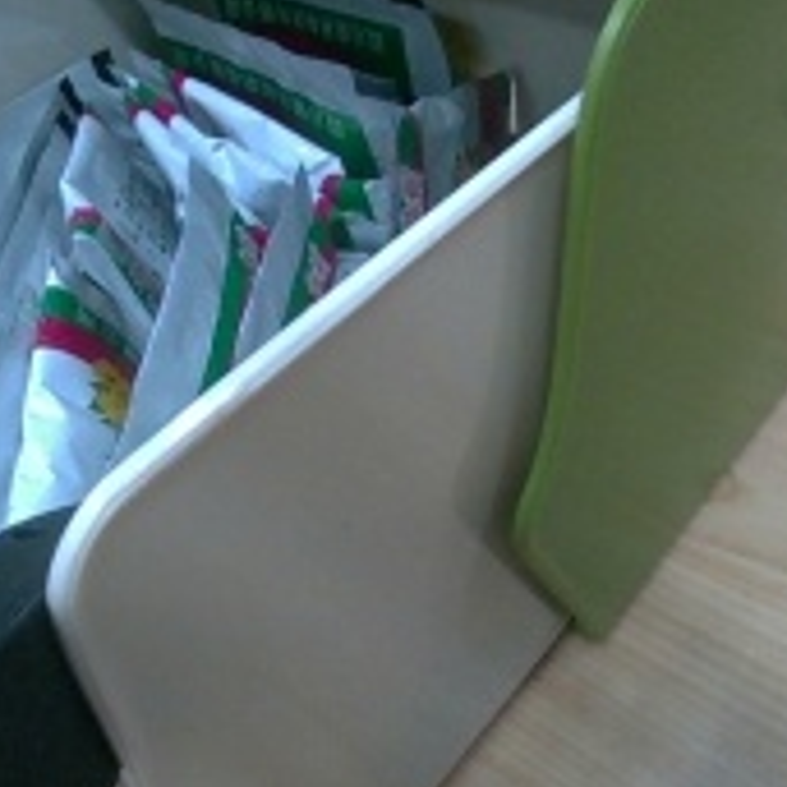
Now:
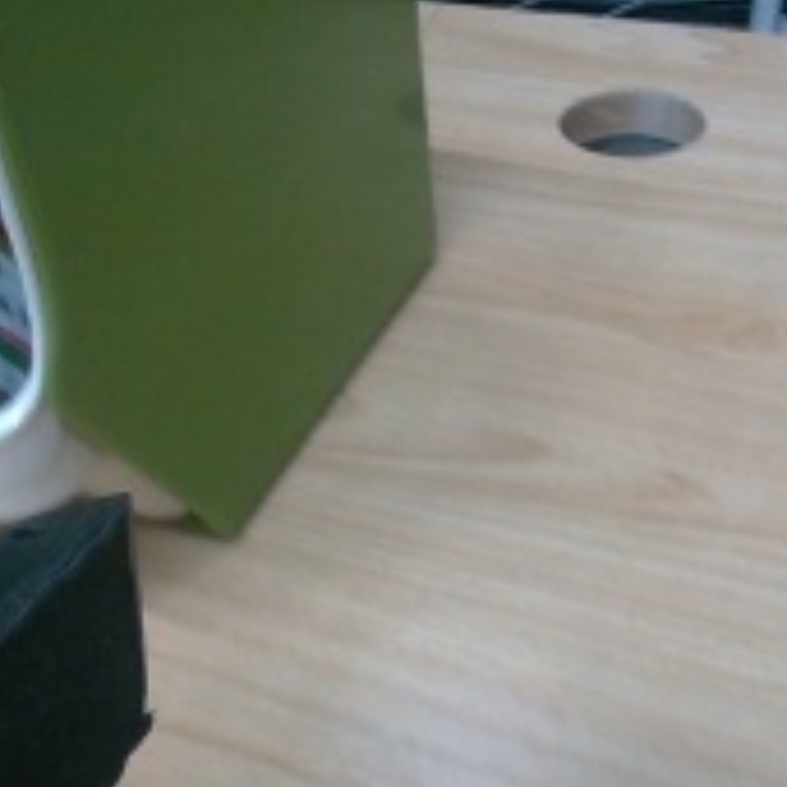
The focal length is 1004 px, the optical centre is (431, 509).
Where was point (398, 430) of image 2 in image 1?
out of view
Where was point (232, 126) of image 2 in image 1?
[747, 198]
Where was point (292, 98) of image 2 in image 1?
out of view
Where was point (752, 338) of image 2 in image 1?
out of view
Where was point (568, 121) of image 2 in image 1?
out of view
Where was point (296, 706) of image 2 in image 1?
out of view
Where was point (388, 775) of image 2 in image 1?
out of view
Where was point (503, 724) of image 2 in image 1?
out of view
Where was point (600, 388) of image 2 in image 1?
out of view
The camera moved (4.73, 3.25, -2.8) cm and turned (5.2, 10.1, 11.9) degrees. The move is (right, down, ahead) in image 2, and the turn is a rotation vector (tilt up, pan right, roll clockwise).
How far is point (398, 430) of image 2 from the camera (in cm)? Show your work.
Match in image 1: out of view, so can't triangulate
Estimated depth ≈ 24.6 cm
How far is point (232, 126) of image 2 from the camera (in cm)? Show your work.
Match in image 1: (747, 198)
Lens distortion: small
With the camera's turn undone = (747, 198) rotated by (-5.2, -10.1, -11.9) degrees = (500, 266)
Disparity in x = 500 - 232 = 268 px
Pixels from centre = 500 - 431 = 69 px
Depth = (focal length · move right - pixels from centre · move ahead) / disparity = (1004 · 4.73 - 69 · (-2.8)) / 268 = (4748.92 - (-193.2)) / 268 = 4942.12 / 268 = 18.4 cm
